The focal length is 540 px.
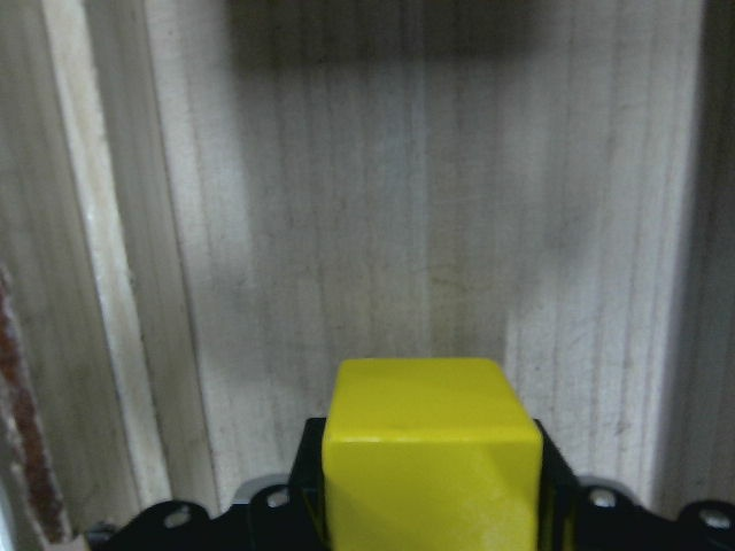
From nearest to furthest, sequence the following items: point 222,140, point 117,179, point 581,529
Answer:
1. point 581,529
2. point 117,179
3. point 222,140

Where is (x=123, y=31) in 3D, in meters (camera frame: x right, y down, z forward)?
(-0.062, -0.059, 0.130)

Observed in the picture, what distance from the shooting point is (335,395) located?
0.136 meters

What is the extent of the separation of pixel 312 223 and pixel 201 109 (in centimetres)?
4.4

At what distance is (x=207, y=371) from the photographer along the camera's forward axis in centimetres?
17.3

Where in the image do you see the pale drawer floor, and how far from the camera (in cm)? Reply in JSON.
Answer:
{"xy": [402, 207], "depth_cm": 16.4}

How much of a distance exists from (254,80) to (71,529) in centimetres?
11.8

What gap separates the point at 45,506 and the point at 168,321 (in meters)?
0.056

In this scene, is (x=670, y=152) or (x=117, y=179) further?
(x=670, y=152)

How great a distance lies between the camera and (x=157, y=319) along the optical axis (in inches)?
5.70

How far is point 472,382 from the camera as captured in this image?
14.3 cm

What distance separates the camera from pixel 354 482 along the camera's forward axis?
120 millimetres

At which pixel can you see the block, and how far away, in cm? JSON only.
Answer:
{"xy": [430, 455], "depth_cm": 11.9}

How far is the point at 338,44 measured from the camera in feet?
0.490

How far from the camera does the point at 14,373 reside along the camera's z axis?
0.324ft

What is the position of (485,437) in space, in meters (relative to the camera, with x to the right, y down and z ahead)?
(0.024, 0.036, 0.119)

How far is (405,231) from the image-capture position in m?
0.166

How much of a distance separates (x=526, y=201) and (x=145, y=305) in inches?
4.48
